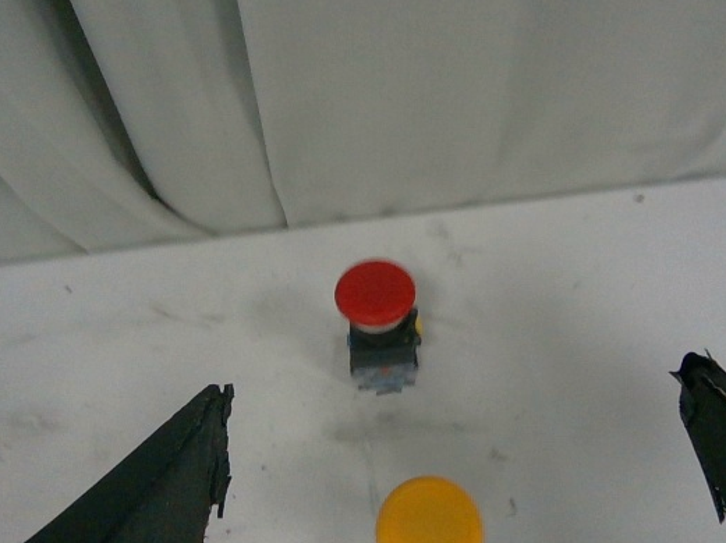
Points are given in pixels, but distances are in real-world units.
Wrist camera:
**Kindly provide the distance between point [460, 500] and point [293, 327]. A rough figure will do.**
About 171 millimetres

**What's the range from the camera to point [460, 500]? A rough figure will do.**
About 200 millimetres

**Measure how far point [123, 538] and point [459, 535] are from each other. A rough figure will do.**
About 149 millimetres

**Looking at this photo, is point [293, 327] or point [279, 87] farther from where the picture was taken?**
Point [293, 327]

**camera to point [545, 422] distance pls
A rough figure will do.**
About 292 millimetres

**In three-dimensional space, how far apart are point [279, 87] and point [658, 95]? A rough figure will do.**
About 212 millimetres

